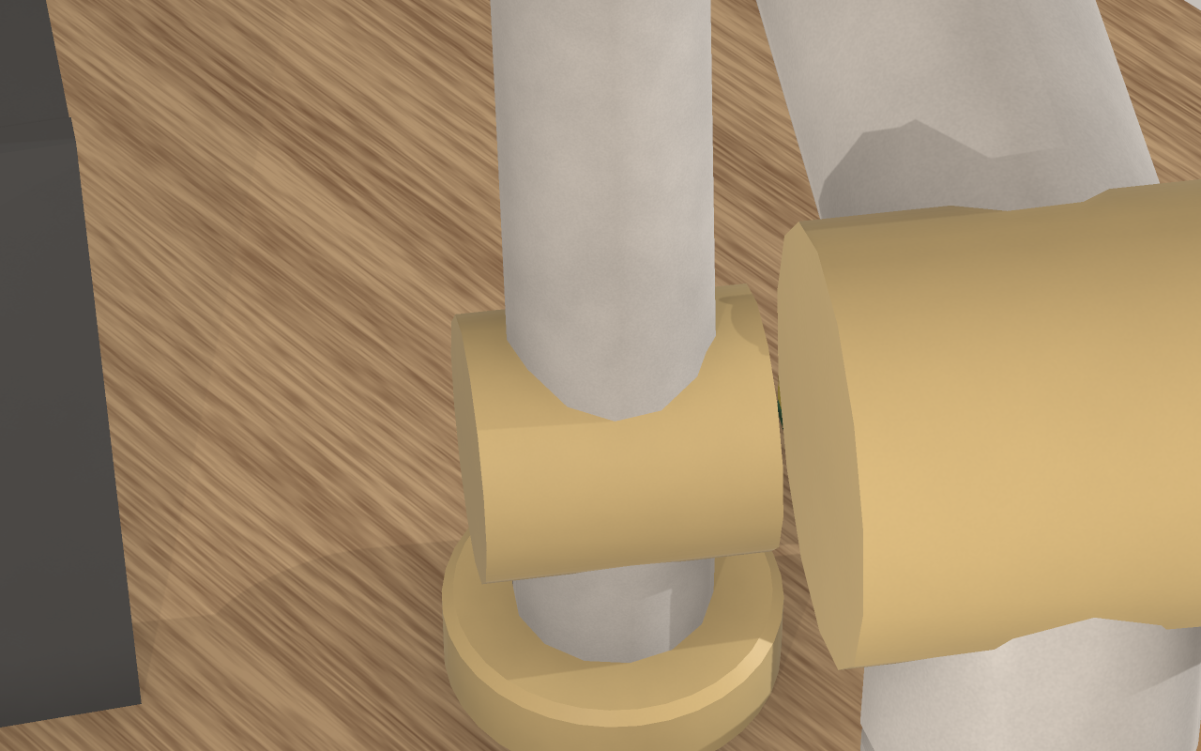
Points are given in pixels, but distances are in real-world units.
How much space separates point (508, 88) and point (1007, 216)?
0.50m

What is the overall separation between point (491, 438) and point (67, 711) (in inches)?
8.18

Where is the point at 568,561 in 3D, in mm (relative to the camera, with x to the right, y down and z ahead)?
(-11, 61, 1388)

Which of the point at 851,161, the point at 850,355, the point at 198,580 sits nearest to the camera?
the point at 850,355

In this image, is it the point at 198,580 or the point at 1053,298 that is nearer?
the point at 1053,298

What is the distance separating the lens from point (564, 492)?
136.6 cm

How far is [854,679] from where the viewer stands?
58.36 inches

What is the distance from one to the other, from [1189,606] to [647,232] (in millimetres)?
515

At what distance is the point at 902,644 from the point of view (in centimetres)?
82.6

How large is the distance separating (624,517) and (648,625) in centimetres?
6.9

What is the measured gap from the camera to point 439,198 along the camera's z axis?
1.65 meters

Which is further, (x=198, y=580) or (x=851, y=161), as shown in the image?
(x=198, y=580)

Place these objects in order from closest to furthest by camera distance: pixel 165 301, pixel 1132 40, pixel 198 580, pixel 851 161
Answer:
1. pixel 851 161
2. pixel 198 580
3. pixel 165 301
4. pixel 1132 40

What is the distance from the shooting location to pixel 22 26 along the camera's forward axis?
1.32 metres

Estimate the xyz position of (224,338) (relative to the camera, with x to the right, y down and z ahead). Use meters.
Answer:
(-0.142, -0.014, 1.598)

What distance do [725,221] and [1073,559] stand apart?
83.6 centimetres

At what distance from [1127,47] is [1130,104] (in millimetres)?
847

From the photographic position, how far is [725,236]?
1637 mm

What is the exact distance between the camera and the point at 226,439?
1561 mm

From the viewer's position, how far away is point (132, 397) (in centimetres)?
157.6

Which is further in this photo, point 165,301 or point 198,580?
point 165,301

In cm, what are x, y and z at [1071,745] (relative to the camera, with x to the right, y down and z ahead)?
(9.3, 7.3, 83.9)

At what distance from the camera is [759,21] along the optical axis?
1725 mm
